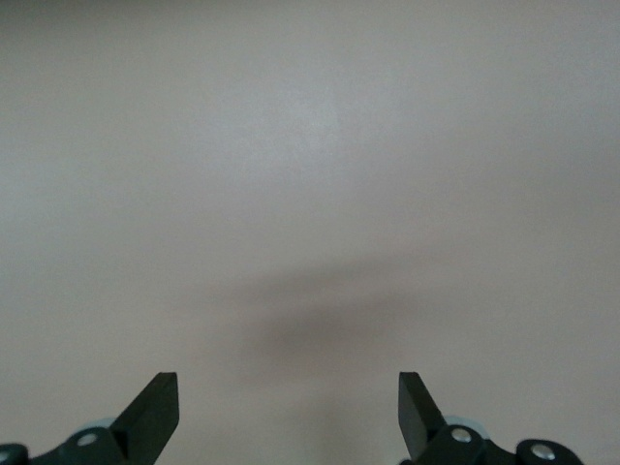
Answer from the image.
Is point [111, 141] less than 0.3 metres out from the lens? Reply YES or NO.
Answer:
NO
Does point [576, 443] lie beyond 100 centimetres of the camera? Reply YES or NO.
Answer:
NO
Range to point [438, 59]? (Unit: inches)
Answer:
21.6
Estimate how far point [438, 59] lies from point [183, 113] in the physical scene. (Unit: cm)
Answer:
38.7
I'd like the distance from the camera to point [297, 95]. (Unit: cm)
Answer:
55.8
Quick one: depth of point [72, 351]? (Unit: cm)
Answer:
62.3
